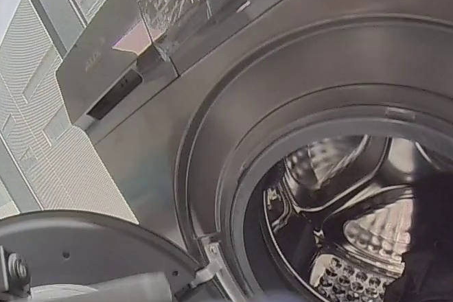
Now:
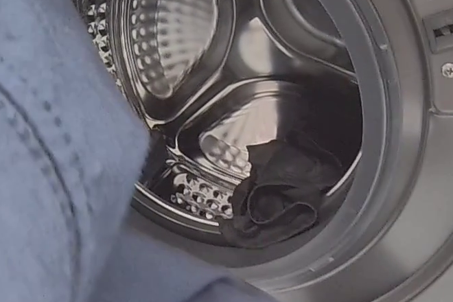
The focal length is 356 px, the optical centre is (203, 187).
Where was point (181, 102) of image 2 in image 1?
[330, 196]
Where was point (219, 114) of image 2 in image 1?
[366, 208]
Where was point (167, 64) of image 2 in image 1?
[318, 161]
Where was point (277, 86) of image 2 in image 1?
[422, 188]
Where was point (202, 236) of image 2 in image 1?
out of view
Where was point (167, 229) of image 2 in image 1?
out of view
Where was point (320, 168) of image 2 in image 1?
out of view
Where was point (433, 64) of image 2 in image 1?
out of view
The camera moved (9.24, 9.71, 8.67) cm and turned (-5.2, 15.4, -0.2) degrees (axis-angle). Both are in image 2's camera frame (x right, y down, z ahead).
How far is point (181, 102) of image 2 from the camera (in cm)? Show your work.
Match in image 1: (330, 196)
Lens distortion: too large to triangulate
Estimated depth ≈ 58.4 cm
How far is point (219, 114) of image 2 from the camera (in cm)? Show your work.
Match in image 1: (366, 208)
Lens distortion: too large to triangulate
Estimated depth ≈ 56.2 cm
